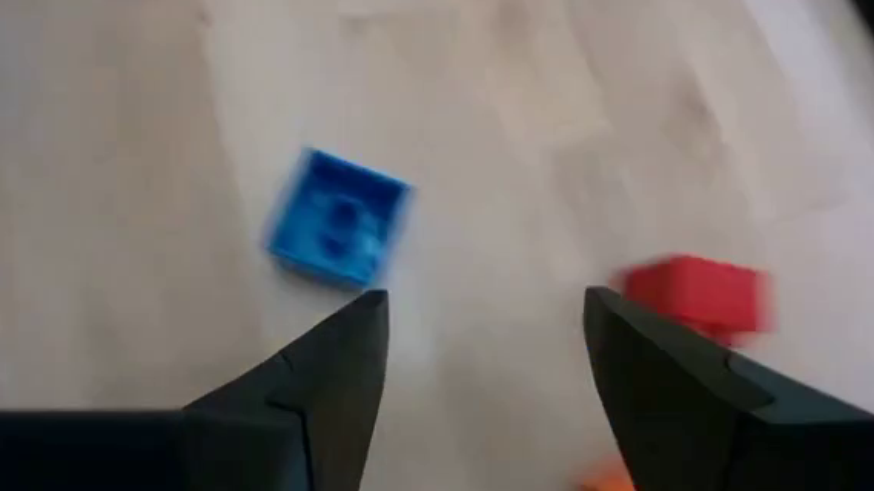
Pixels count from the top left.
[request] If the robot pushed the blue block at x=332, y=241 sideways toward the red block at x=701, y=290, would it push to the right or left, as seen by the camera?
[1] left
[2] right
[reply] 2
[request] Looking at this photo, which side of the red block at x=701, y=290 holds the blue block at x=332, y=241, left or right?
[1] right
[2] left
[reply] 2
